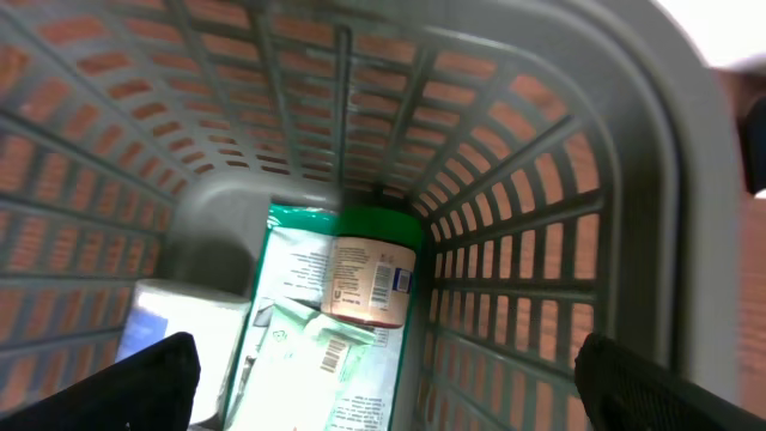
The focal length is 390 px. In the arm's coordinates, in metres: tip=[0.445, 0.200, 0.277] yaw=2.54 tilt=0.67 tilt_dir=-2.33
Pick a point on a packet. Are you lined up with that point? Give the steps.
Packet: pixel (287, 347)
Spot straight below the gripper: (351, 316)
Gap right in the picture ≈ -0.047 m
Gap up in the picture ≈ -0.026 m
Picture right, in the arm's axes = (cos(yaw), sin(yaw)) = (cos(2.54), sin(2.54)) = (-0.824, 0.566)
Picture up, in the arm's axes = (-sin(yaw), cos(yaw)) = (-0.566, -0.824)
Move = gap right × picture right + gap up × picture up = -0.047 × (-0.824, 0.566) + (-0.026) × (-0.566, -0.824) = (0.053, -0.005) m
Goal = tip + move = (0.445, 0.200) + (0.053, -0.005) = (0.498, 0.195) m
Distance to move = √(0.053² + (-0.005)²) = 0.053 m
Lined up (within 0.02 m)? 0.053 ≥ 0.02, so no
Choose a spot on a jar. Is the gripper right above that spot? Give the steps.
Jar: pixel (374, 283)
Spot straight below the gripper: (351, 316)
Gap right in the picture ≈ 0.016 m
Gap up in the picture ≈ 0.023 m
Picture right, in the arm's axes = (cos(yaw), sin(yaw)) = (cos(2.54), sin(2.54)) = (-0.824, 0.566)
Picture up, in the arm's axes = (-sin(yaw), cos(yaw)) = (-0.566, -0.824)
Move = gap right × picture right + gap up × picture up = 0.016 × (-0.824, 0.566) + 0.023 × (-0.566, -0.824) = (-0.026, -0.010) m
Goal = tip + move = (0.445, 0.200) + (-0.026, -0.010) = (0.419, 0.190) m
Distance to move = √((-0.026)² + (-0.010)²) = 0.028 m
Lined up (within 0.02 m)? 0.028 ≥ 0.02, so no
